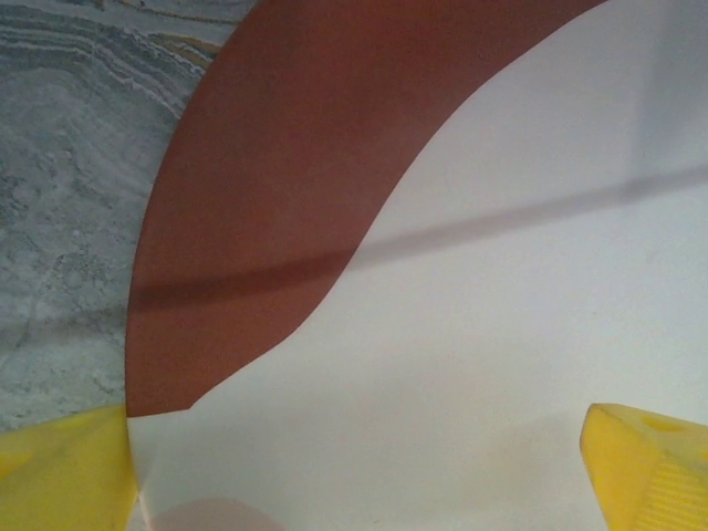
- For the log: distance between point x=617, y=207 and point x=330, y=476, in centimetres? A rough figure will do. Number only.
= 11
- Now determine: point x=617, y=207 or point x=330, y=476, which is farther from the camera?
= point x=617, y=207
- Could you work out the distance between point x=291, y=486 and point x=214, y=139, in centimetres? A rough figure will do. Number only.
= 8
- I want to know how far point x=291, y=486 is from the camera. I need it in centimetres. A rough figure will do. Number only.
= 10
- Can you tell how far point x=487, y=70 is from the camera, in centimetres? A rough figure will do. Number only.
= 11
- What depth would a depth sensor at the camera report for point x=322, y=208, in centimetres? A rough figure will do. Number only.
= 10
